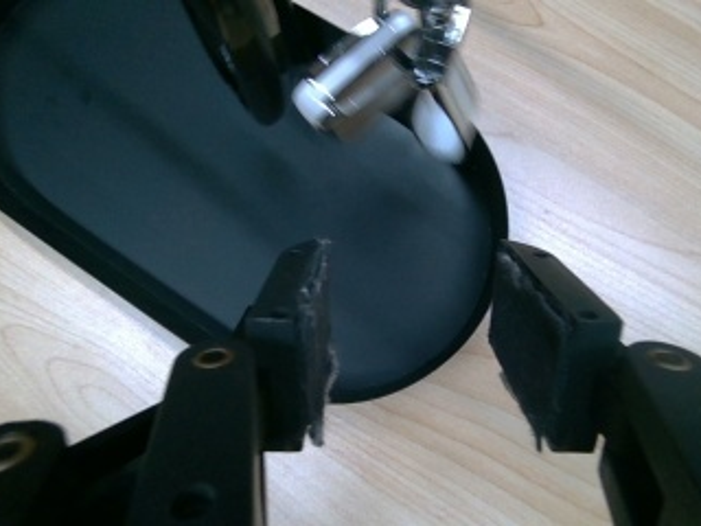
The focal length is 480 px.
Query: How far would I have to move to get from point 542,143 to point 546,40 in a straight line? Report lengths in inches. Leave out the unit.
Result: 2.2
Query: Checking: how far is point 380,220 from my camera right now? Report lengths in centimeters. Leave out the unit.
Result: 23.6
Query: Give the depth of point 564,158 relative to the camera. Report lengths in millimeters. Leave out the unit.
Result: 235
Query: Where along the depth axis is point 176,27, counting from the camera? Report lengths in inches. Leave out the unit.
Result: 10.1
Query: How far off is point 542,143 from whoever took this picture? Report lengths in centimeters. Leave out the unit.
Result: 23.6
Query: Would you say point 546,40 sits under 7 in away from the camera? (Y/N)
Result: N.
